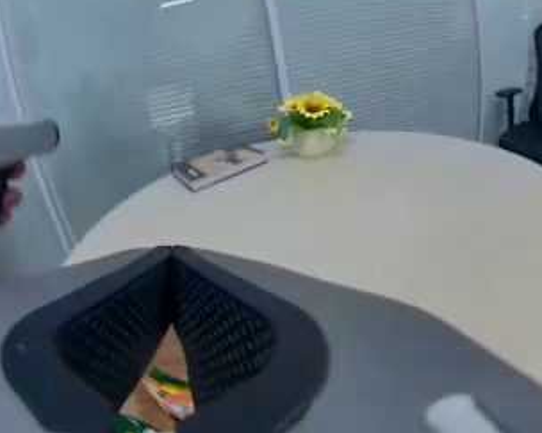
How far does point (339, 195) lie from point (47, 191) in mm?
1145

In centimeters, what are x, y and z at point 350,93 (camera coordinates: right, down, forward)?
(33.9, -46.1, 103.1)

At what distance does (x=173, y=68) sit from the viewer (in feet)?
2.687

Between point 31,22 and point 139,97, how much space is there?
1.839ft

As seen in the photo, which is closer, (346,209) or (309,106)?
(346,209)

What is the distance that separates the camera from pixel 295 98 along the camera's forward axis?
72.5cm

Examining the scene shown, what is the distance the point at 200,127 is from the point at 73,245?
84.4 cm

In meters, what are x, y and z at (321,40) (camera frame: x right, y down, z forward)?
(0.230, -0.628, 0.891)

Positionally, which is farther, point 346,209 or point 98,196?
point 98,196

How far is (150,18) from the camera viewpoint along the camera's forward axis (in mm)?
699

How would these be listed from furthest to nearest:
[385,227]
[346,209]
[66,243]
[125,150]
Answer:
[66,243], [125,150], [346,209], [385,227]

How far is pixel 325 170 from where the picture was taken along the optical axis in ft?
2.261

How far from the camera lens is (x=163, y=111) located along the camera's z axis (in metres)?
0.893

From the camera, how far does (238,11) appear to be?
76.8cm

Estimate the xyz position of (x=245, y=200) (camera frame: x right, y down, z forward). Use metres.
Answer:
(-0.056, -0.034, 0.618)

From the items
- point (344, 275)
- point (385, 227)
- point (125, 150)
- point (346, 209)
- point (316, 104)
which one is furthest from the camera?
point (125, 150)

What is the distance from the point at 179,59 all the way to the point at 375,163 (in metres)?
0.723

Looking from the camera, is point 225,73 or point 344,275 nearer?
point 344,275

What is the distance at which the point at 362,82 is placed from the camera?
40.24 inches

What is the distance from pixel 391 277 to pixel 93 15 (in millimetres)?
1122

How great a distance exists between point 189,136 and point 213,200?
0.462 m

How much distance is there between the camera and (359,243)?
464mm

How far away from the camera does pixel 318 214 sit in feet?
1.785
